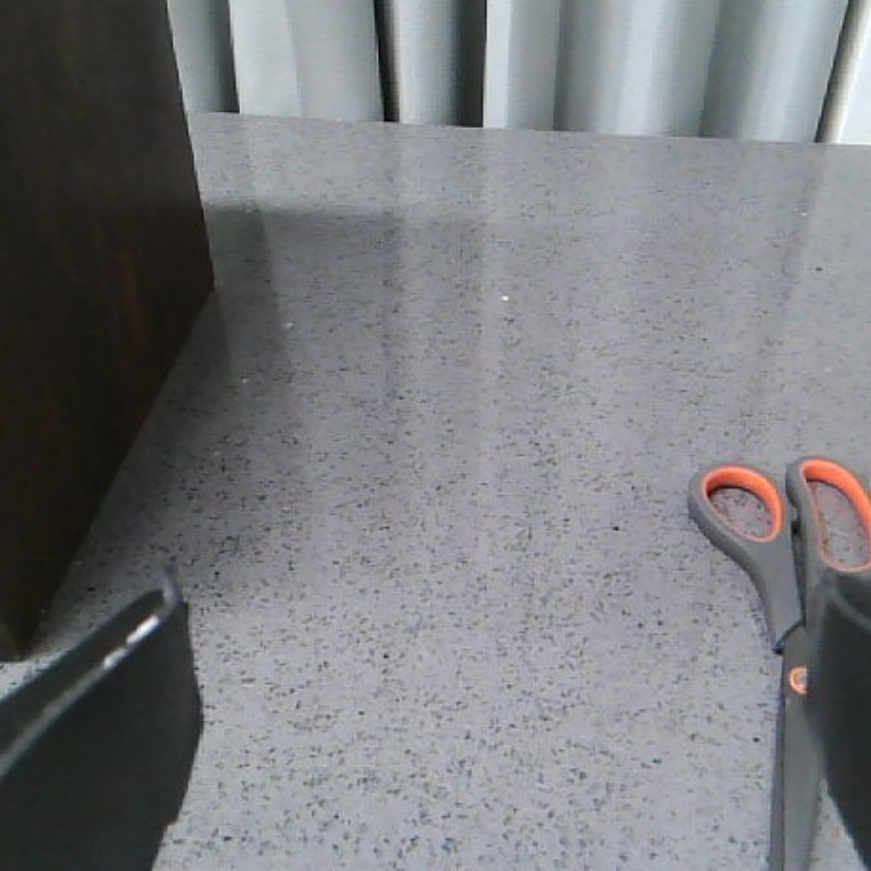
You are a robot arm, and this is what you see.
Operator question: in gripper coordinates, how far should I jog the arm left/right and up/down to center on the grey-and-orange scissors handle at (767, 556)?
104 millimeters to the right; 114 millimeters down

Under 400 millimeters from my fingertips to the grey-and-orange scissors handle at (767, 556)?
yes

